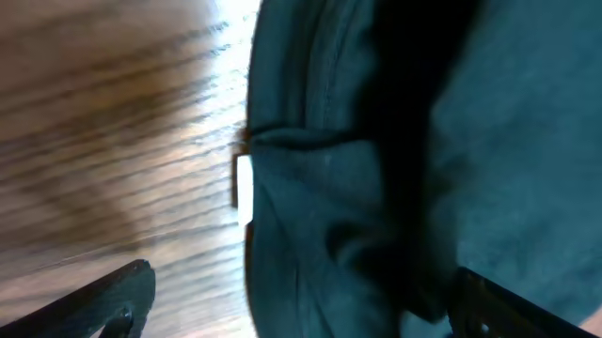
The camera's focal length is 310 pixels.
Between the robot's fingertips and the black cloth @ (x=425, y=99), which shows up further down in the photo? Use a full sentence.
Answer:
In the photo, the robot's fingertips appear further down.
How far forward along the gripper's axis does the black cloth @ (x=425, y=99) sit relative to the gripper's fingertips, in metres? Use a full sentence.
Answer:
Measured along the approach axis, the fingertips are short of the black cloth @ (x=425, y=99) by 0.036 metres.
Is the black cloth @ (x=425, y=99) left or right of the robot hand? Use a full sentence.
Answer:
Compared with the jaws, the black cloth @ (x=425, y=99) is off to the right.
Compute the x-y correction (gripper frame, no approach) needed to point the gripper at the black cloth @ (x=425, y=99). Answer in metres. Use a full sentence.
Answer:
To line the gripper up with the black cloth @ (x=425, y=99) in its own frame, it should move 0.044 metres to the right and 0.047 metres up.
